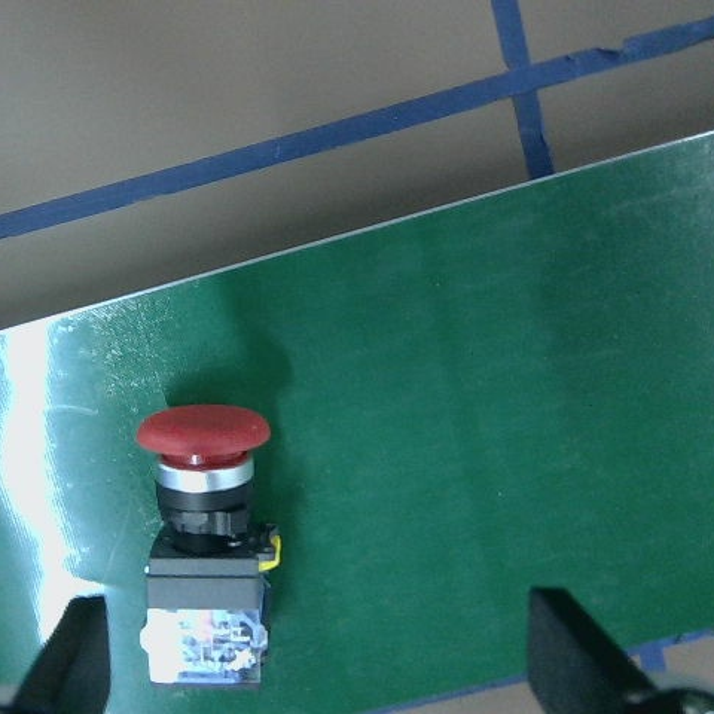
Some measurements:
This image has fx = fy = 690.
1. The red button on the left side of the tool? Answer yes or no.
Yes
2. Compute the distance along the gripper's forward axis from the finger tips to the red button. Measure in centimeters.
4.0 centimetres from the fingertips.
